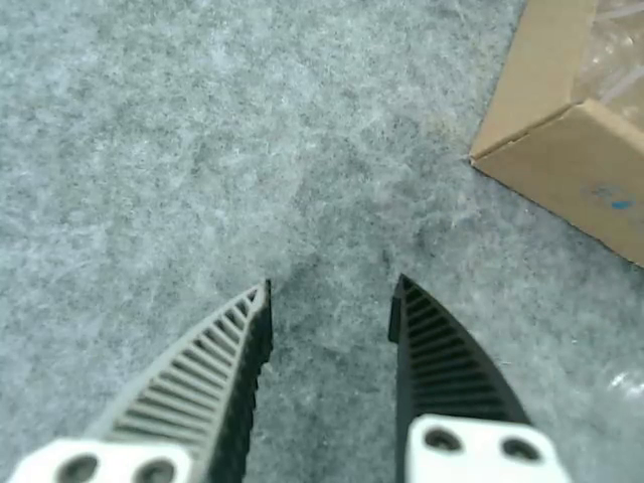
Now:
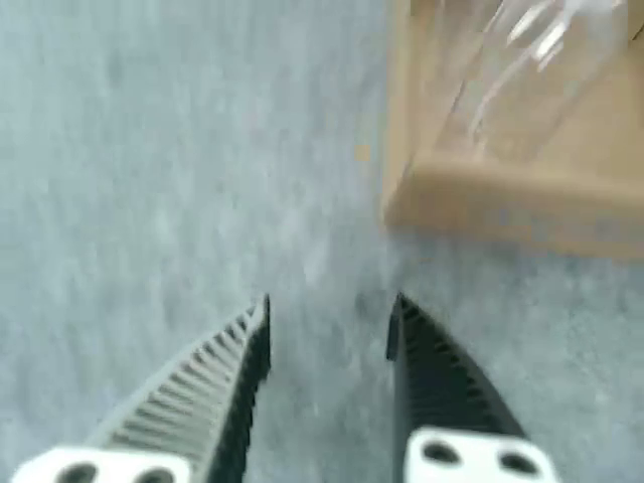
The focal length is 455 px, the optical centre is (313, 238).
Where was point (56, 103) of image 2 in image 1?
out of view
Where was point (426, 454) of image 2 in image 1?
on the gripper
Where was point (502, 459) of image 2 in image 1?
on the gripper
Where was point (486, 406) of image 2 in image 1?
on the gripper
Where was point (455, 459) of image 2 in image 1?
on the gripper
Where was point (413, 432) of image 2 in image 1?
on the gripper
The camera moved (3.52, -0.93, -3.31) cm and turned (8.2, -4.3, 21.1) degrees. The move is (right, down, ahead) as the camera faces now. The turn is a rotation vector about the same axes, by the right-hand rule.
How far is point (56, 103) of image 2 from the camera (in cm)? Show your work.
Same point in image 1: out of view, so can't triangulate
Depth ≈ 20.4 cm
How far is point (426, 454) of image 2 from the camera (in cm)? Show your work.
Same point in image 1: it moves with the camera, so can't triangulate
Depth ≈ 7.4 cm
